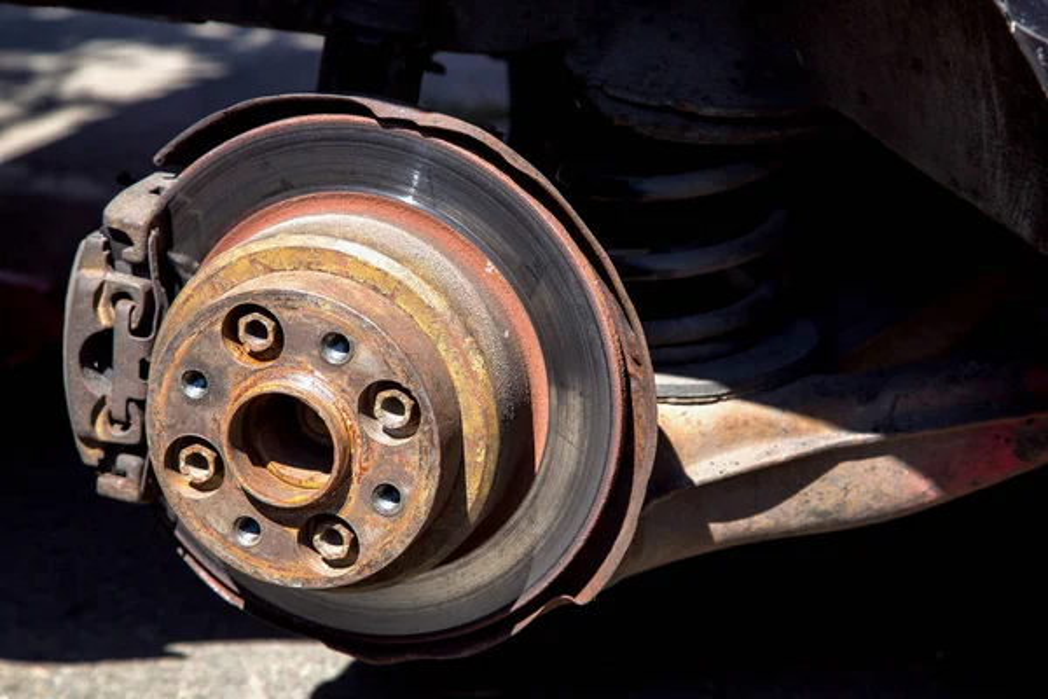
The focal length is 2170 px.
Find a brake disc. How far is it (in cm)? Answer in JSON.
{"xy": [386, 376], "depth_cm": 109.2}
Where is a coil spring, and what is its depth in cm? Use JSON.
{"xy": [699, 257], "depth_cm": 124.9}
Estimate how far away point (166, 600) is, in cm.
148.1
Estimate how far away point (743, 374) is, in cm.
124.8
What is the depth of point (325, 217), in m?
1.162
